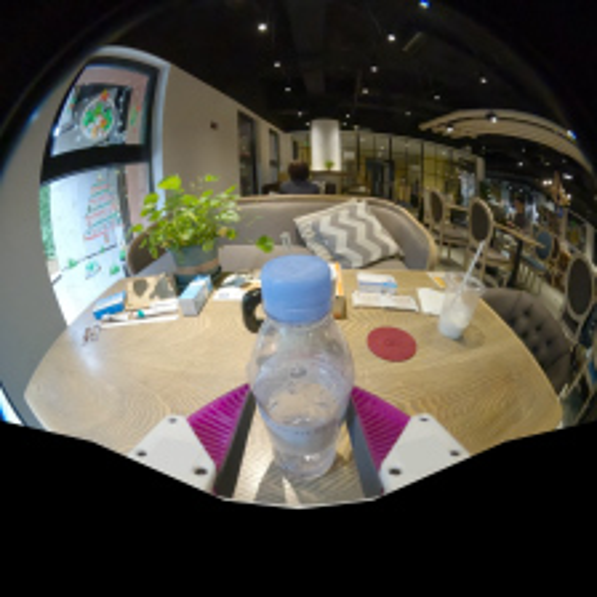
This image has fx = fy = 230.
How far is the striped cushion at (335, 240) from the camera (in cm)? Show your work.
Physical size: about 42.3 cm
Endpoints: (310, 249), (379, 226)
Size in pixels = sqrt((379 - 310)^2 + (249 - 226)^2) = 73 px
Distance = focal length * physical size / size in pixels = 230 * 42.3 / 73 = 133.3 cm
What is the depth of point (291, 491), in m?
0.172
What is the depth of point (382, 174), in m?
5.024
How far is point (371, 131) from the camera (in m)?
4.452
